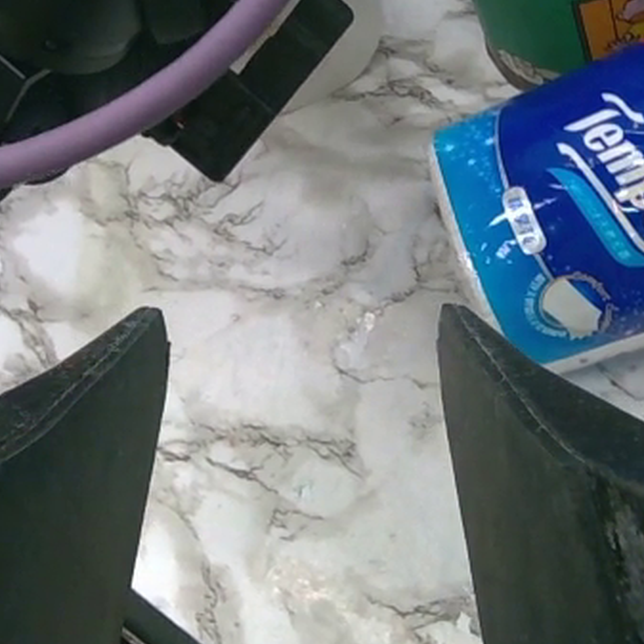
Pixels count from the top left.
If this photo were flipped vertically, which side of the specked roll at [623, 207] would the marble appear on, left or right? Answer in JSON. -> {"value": "left"}
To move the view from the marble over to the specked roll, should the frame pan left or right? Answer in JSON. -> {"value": "right"}
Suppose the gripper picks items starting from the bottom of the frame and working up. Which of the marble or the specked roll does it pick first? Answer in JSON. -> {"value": "the marble"}
